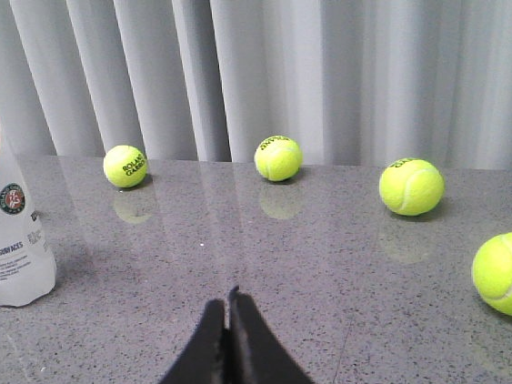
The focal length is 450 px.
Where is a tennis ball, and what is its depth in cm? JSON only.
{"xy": [411, 186], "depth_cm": 49.0}
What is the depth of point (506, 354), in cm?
33.2
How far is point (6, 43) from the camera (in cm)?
90.2
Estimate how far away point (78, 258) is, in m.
0.545
